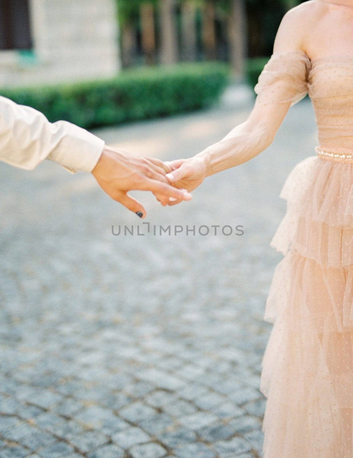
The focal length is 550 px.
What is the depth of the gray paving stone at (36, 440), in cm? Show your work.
Edge pixels: (28, 450), (50, 434)
Real size: about 13.0 cm
Size in the image = sqrt((50 - 28)^2 + (450 - 434)^2) = 27 px
Depth = focal length * real size / size in the image = 550 * 13.0 / 27 = 264.8 cm
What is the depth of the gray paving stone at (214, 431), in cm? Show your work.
Edge pixels: (198, 435), (234, 432)
Real size: about 16.8 cm
Size in the image = sqrt((234 - 198)^2 + (435 - 432)^2) = 36 px
Depth = focal length * real size / size in the image = 550 * 16.8 / 36 = 256.7 cm
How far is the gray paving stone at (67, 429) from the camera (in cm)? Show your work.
Edge pixels: (54, 430), (83, 430)
Real size: about 14.2 cm
Size in the image = 83 - 54 = 29 px
Depth = focal length * real size / size in the image = 550 * 14.2 / 29 = 269.3 cm
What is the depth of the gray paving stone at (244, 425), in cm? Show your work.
Edge pixels: (230, 423), (261, 424)
Real size: about 14.9 cm
Size in the image = sqrt((261 - 230)^2 + (424 - 423)^2) = 31 px
Depth = focal length * real size / size in the image = 550 * 14.9 / 31 = 264.4 cm
